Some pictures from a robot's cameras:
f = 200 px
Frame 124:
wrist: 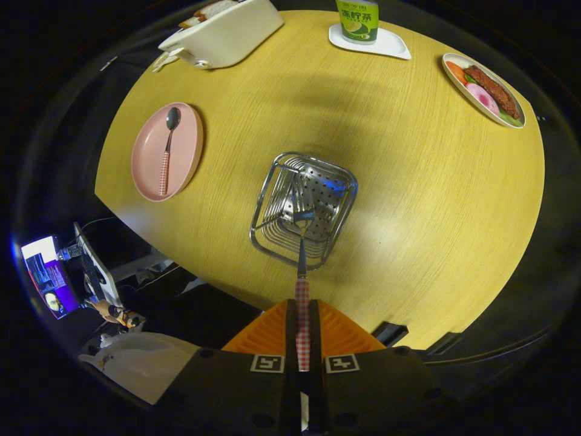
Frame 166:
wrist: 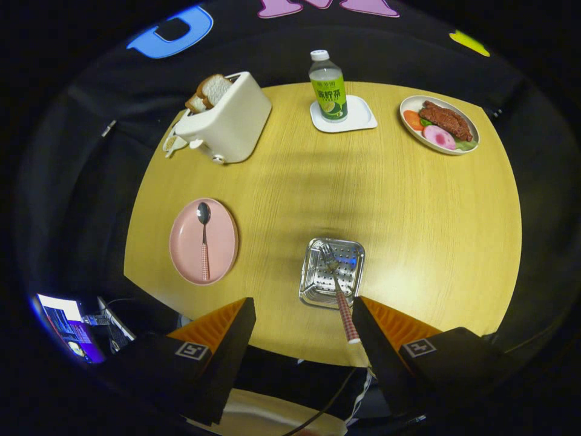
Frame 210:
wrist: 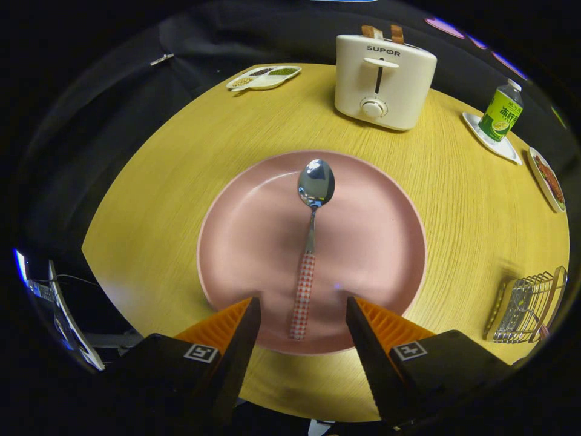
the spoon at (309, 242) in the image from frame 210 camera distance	178 mm
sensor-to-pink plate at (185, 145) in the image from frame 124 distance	293 mm
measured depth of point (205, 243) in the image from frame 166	416 mm
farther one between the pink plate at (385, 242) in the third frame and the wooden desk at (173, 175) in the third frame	the wooden desk
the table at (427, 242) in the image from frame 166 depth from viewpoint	274 mm
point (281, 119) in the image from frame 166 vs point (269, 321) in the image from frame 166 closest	point (269, 321) in the image from frame 166
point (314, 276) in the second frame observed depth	316 mm
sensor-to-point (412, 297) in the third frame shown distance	120 mm
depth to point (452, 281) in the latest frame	143 mm
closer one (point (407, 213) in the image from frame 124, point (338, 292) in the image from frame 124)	point (407, 213) in the image from frame 124
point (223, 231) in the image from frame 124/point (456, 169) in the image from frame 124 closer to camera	point (456, 169) in the image from frame 124
